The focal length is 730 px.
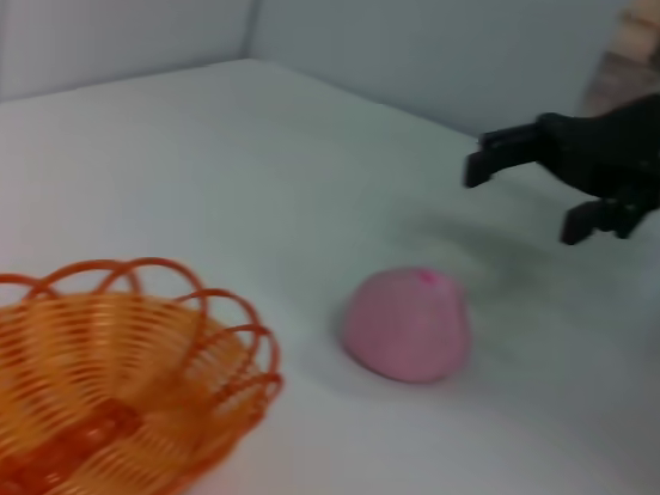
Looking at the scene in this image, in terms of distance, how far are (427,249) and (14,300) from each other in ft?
0.86

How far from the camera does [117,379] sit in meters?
0.29

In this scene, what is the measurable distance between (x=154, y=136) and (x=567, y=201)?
364 mm

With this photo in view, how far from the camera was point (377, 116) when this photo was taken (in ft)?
2.47

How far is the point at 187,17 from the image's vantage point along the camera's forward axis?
688 millimetres

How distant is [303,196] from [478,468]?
0.26 meters

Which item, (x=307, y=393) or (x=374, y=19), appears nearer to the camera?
(x=307, y=393)

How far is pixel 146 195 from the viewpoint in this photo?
456 millimetres

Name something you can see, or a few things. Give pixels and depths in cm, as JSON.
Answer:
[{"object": "basket", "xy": [95, 395], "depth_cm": 28.1}, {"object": "peach", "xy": [407, 323], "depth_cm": 33.1}]

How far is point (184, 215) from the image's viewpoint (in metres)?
0.44

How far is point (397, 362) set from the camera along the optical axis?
0.34 m

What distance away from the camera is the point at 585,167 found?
0.42 meters

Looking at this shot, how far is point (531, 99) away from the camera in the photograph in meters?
0.76

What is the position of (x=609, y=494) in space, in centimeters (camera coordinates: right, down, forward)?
(11.8, 10.5, 31.2)

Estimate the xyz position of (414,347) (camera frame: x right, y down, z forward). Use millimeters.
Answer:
(38, 46, 332)

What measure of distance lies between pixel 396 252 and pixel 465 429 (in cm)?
16.6

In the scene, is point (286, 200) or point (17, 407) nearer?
point (17, 407)

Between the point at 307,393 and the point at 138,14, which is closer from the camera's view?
the point at 307,393
